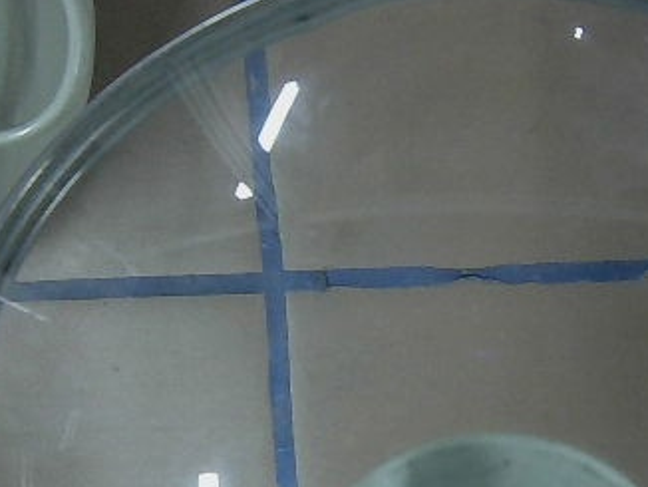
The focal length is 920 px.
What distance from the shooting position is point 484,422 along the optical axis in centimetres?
44.1

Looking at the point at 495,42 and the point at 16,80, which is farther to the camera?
the point at 495,42

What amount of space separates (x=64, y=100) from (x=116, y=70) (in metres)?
0.12

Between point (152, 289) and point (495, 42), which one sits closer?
point (495, 42)

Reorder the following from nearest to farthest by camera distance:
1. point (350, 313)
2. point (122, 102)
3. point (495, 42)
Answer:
point (122, 102)
point (495, 42)
point (350, 313)

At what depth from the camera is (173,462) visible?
461mm

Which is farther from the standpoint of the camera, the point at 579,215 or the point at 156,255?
the point at 156,255

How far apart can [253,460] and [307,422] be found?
0.110 ft

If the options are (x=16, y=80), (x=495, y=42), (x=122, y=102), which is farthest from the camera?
(x=495, y=42)

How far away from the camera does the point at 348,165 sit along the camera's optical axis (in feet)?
1.41

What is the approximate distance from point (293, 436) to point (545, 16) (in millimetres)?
230

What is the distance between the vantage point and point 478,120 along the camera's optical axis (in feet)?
1.38

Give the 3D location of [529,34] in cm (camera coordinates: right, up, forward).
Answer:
(9.1, 9.2, 40.9)

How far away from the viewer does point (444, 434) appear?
445 millimetres

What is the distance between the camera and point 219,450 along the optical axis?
1.510 feet

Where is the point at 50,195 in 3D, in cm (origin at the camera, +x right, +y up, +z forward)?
(-5.7, 1.0, 20.3)

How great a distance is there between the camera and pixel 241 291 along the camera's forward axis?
1.468ft

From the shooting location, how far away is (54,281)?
458mm

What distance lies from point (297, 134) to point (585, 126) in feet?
0.43

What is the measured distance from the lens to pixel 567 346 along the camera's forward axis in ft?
1.41

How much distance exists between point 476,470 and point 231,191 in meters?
0.29

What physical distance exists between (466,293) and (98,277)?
0.575ft

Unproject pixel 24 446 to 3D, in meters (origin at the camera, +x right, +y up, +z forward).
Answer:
(-0.140, -0.096, 0.446)
